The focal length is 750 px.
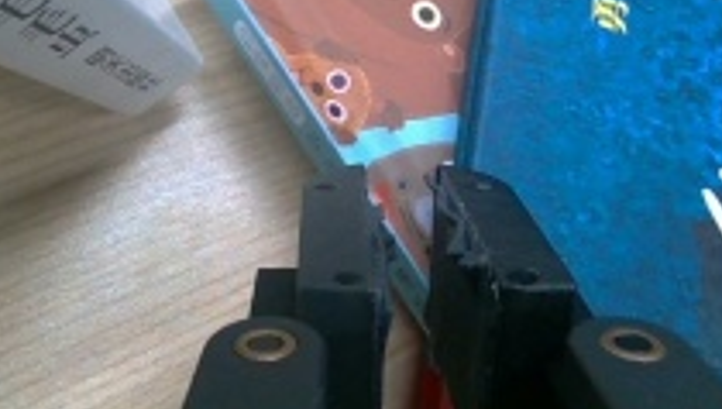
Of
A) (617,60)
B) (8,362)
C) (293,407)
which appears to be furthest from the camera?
(617,60)

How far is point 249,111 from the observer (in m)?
0.14

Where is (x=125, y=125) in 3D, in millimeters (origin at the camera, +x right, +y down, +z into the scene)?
(-41, -14, 128)

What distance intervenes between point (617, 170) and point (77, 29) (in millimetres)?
87

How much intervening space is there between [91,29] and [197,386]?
45mm

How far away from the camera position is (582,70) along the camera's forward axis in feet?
0.42

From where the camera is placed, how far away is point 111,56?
96 millimetres

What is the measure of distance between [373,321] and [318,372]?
0.01m

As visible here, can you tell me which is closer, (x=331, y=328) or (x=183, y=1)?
(x=331, y=328)

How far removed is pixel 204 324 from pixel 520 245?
62mm

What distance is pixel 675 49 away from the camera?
0.14 metres

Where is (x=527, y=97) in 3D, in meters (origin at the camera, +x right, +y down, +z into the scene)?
(0.027, -0.017, 0.124)

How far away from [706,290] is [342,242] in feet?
0.24

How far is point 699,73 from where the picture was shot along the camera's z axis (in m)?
0.14

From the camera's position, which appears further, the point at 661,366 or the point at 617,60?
the point at 617,60

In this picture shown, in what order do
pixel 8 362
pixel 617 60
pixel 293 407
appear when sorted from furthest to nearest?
pixel 617 60 > pixel 8 362 > pixel 293 407

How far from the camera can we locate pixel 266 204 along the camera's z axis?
13.3 cm

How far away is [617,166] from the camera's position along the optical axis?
0.13m

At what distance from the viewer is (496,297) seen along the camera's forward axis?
75 millimetres

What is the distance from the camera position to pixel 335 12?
12.4 cm

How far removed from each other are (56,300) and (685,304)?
10.2cm

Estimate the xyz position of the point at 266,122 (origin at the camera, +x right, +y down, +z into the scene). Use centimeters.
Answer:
(-1.8, -1.5, 13.7)

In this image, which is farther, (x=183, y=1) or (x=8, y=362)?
(x=183, y=1)
